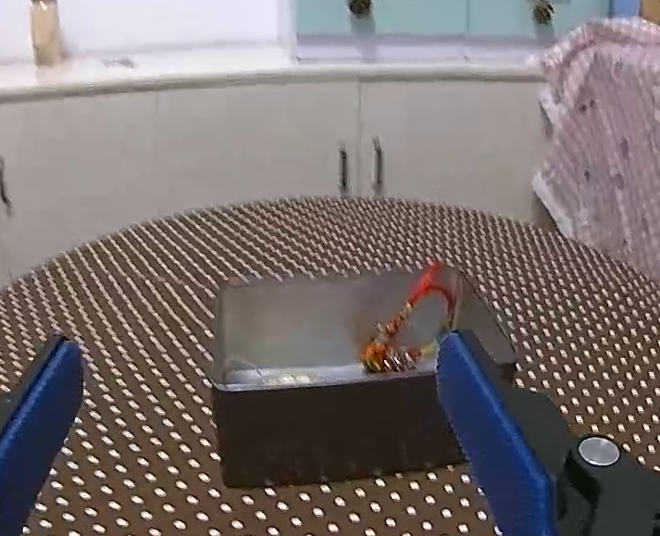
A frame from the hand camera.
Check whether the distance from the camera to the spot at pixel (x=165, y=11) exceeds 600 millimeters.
yes
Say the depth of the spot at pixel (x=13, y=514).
~73 millimeters
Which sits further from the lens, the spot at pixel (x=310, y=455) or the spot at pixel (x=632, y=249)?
the spot at pixel (x=632, y=249)
